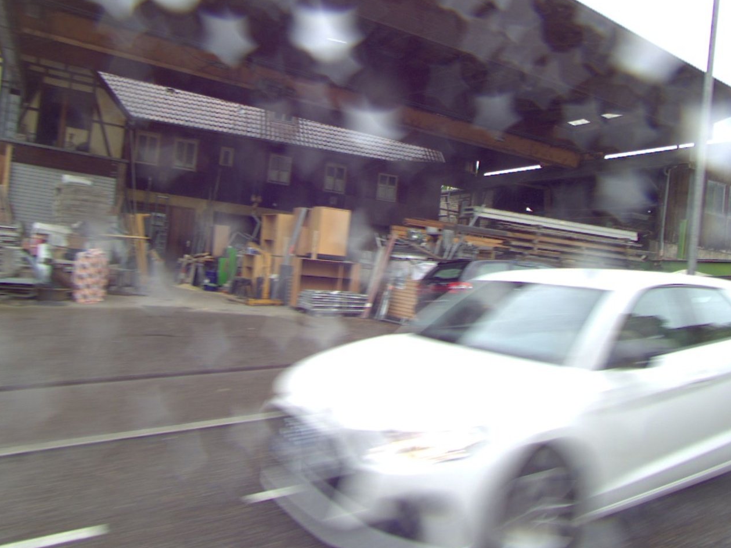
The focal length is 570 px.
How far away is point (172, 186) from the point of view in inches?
938

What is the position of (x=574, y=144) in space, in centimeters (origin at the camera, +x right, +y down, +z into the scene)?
(883, -529, 2457)

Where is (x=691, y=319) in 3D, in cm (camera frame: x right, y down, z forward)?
(219, 29, 399)

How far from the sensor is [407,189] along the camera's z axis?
1081 inches

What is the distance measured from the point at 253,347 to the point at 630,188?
999 inches

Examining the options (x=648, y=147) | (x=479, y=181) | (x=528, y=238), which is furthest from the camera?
(x=479, y=181)

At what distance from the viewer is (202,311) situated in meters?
10.0

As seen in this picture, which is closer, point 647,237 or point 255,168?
point 647,237

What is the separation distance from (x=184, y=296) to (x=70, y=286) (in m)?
2.32

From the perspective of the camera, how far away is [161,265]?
21106mm

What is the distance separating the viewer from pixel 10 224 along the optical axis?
1204 centimetres

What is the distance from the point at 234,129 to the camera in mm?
24191

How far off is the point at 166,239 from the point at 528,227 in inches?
599

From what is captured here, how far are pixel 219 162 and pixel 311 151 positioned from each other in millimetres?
4161

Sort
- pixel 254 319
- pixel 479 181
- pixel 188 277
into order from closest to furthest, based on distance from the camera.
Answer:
pixel 254 319, pixel 188 277, pixel 479 181

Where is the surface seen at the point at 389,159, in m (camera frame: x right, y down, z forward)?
(1.12, -5.21, 26.95)

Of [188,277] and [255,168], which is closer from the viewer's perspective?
[188,277]

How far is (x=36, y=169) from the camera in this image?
1909 centimetres

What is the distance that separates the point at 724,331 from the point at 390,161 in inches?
938

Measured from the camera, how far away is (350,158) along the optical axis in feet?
86.6

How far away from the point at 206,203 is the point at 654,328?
22.3 metres

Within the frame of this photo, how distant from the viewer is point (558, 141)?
2393 centimetres
